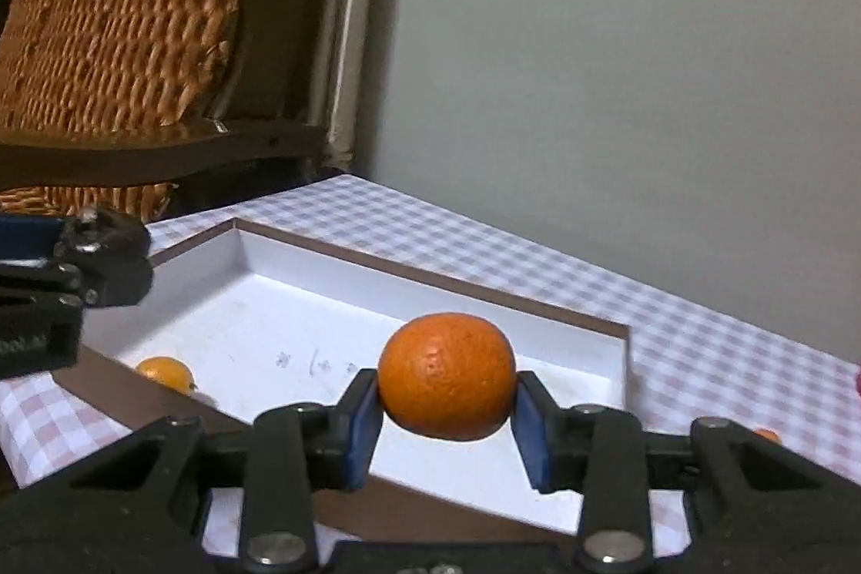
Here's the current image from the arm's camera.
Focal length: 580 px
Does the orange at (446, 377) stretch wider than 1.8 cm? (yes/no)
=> yes
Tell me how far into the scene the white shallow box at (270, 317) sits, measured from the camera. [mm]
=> approximately 414 mm
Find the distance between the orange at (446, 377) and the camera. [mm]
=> approximately 131 mm
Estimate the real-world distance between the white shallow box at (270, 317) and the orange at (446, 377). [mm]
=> approximately 313 mm
